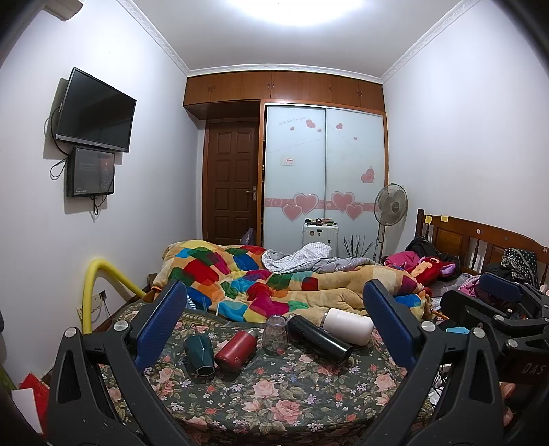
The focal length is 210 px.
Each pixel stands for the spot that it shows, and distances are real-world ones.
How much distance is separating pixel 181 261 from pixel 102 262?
700 mm

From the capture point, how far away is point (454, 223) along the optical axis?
110.9cm

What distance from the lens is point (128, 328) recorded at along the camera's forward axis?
6.3 centimetres

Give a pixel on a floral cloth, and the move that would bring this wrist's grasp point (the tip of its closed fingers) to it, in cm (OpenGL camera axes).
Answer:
[275, 388], offset (-0.1, -33.1, -22.6)

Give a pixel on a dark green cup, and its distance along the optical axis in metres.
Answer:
[200,353], 0.387 metres

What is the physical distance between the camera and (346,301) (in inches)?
32.68

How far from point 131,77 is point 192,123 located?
4.901 ft

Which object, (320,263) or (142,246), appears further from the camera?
(142,246)

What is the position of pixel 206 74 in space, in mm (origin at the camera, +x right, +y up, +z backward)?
(-904, 1917, -2172)

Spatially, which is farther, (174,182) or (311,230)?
(174,182)

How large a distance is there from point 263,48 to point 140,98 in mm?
1387

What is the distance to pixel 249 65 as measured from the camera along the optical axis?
211.2 cm

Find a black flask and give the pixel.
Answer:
[319, 340]

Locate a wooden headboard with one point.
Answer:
(480, 240)

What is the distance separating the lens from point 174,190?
91.45 inches

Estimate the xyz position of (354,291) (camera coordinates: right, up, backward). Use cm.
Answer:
(35.9, -31.6, -87.4)

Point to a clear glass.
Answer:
(275, 335)

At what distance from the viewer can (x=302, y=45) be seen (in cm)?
166.1

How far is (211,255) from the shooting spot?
111.9 centimetres

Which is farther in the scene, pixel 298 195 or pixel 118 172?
pixel 298 195

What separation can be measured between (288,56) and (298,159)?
1.29 m

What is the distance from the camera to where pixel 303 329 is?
49.7 centimetres

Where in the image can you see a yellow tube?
[89, 287]
